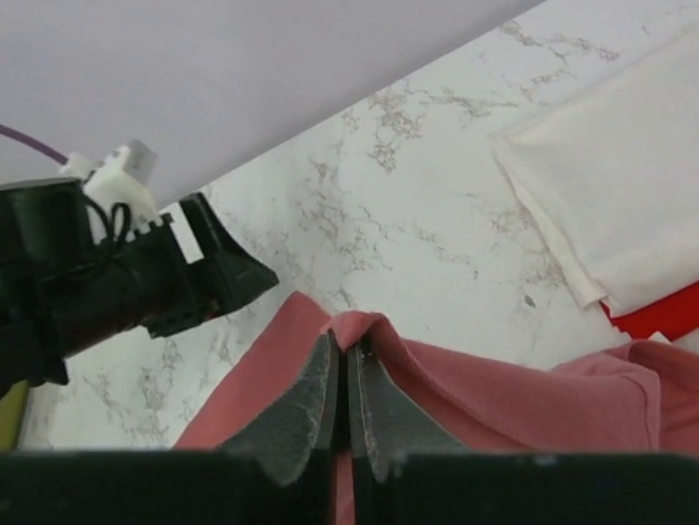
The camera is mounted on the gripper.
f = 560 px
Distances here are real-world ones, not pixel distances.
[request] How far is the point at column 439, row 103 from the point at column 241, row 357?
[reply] ~34.3 centimetres
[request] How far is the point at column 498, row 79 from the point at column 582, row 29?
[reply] ~9.3 centimetres
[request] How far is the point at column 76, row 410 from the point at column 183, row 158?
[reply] ~34.0 centimetres
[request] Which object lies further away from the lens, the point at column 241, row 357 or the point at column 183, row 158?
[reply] the point at column 183, row 158
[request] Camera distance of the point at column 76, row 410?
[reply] ~66.4 centimetres
